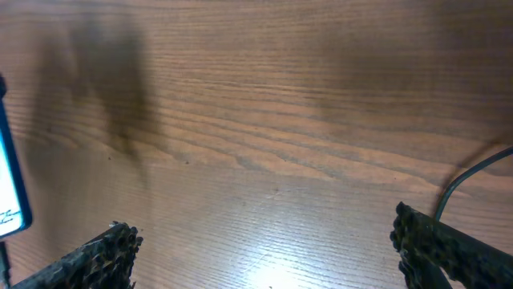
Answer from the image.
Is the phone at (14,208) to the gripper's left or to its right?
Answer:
left
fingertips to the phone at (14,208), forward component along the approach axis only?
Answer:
about 8.0 cm
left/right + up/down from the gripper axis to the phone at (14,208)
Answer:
left 17.7 cm; down 5.1 cm
